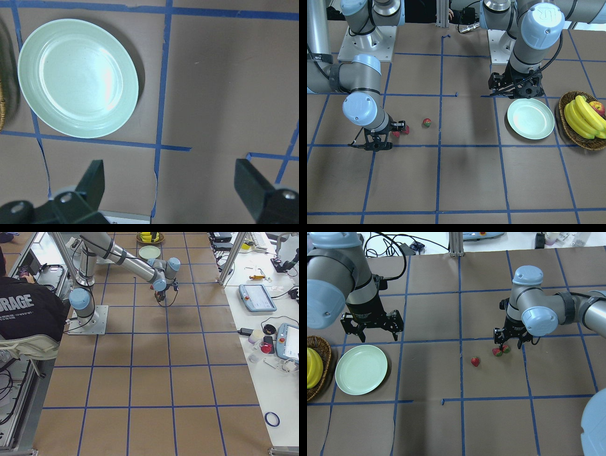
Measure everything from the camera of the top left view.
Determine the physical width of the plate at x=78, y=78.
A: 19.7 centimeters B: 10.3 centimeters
A
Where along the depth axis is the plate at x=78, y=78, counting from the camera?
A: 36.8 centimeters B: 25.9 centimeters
A
